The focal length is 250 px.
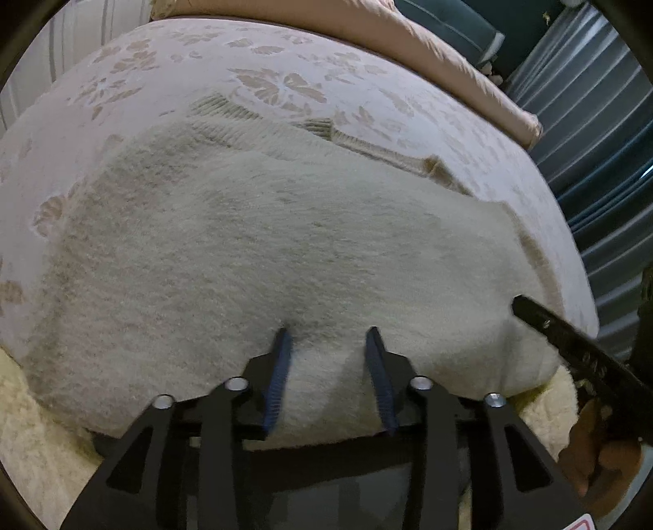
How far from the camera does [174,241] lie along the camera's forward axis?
0.112 metres

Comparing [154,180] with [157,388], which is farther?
[154,180]

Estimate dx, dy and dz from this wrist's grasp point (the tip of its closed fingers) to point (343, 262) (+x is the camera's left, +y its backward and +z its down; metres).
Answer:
(-0.009, -0.005, -0.041)

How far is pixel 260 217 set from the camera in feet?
0.426

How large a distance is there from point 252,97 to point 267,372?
0.956ft

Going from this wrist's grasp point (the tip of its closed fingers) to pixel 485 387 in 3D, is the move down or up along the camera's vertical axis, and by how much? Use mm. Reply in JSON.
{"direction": "down", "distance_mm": 46}

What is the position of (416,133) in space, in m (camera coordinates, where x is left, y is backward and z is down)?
(-0.141, -0.333, -0.220)

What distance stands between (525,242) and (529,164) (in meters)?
0.929

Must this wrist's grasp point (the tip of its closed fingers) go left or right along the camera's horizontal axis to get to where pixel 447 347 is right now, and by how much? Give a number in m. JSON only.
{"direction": "right", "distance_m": 0.074}

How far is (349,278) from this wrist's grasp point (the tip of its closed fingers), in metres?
0.035

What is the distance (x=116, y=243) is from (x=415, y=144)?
36.4cm

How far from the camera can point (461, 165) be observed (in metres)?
0.350

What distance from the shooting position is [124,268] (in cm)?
9.8

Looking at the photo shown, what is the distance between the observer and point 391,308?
13.6 cm

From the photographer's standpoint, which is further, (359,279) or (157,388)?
(359,279)

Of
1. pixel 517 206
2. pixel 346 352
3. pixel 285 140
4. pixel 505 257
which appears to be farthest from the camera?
pixel 517 206

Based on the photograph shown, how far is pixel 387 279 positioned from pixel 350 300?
1.14 inches

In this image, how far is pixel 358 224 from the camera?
0.152 m

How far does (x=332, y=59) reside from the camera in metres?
0.381

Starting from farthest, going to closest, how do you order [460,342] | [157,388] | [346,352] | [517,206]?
[517,206]
[460,342]
[346,352]
[157,388]

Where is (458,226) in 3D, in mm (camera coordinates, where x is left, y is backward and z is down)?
(-115, -196, -41)

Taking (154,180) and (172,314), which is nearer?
(172,314)

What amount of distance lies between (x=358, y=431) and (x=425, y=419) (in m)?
0.061

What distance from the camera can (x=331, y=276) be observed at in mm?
130

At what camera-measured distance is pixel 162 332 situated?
94 mm

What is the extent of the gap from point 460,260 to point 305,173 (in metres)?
0.133

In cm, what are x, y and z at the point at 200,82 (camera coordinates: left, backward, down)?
(15.6, -21.4, -23.6)
